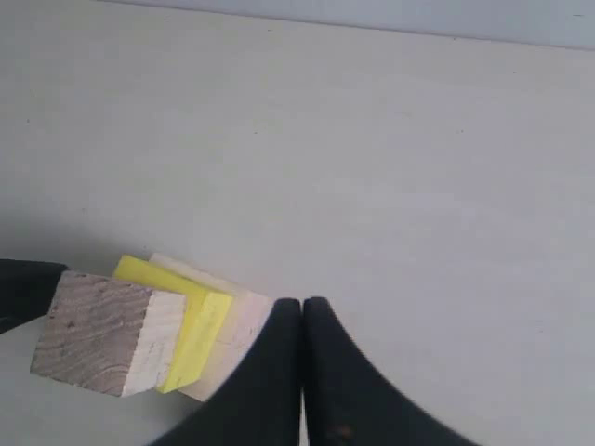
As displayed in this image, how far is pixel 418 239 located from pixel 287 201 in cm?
12.0

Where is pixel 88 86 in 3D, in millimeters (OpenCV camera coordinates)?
(-214, -122, 479)

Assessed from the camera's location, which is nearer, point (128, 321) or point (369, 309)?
point (128, 321)

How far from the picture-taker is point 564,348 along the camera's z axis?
35.5cm

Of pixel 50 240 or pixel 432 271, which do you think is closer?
pixel 432 271

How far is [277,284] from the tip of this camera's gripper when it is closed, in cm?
28.1

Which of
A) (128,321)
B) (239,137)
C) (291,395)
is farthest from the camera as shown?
(239,137)

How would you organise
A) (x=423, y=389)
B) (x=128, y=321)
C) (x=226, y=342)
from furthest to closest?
(x=423, y=389) → (x=226, y=342) → (x=128, y=321)

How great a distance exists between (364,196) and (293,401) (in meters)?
0.341

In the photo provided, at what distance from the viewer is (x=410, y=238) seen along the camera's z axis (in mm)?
392

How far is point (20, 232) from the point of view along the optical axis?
0.446 m

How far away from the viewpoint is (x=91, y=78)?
480 millimetres

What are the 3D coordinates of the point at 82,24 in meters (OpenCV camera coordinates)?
(-0.231, -0.195, 0.500)

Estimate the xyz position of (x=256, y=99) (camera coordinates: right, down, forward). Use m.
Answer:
(-0.039, -0.103, 0.448)

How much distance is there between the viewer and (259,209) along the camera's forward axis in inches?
16.48

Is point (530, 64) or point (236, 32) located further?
point (236, 32)

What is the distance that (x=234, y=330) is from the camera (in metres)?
0.319

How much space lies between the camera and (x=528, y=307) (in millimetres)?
366

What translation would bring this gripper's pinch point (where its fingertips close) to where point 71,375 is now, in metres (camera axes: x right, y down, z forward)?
(-0.105, 0.045, 0.093)

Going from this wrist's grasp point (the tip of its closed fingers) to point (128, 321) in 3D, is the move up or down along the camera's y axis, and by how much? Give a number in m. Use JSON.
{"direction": "down", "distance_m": 0.021}

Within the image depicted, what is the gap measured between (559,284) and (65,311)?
1.151 feet

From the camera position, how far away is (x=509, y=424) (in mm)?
347

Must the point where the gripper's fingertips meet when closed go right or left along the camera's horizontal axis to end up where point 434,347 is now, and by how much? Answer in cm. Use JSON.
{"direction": "right", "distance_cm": 10.9}

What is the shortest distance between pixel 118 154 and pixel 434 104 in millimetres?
306

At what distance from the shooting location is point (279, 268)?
0.402m

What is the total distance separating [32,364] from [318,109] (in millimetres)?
311

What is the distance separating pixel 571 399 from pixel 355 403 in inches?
14.04
